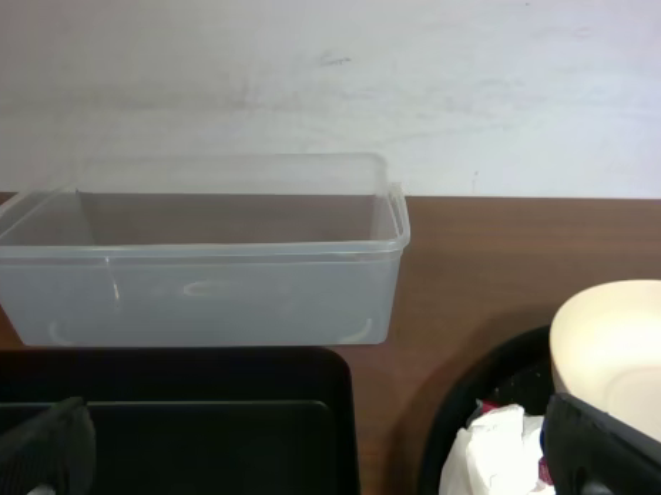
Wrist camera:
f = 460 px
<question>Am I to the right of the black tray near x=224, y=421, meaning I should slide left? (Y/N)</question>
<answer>Y</answer>
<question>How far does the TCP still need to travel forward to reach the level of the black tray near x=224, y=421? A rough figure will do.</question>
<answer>Still 15 cm.</answer>
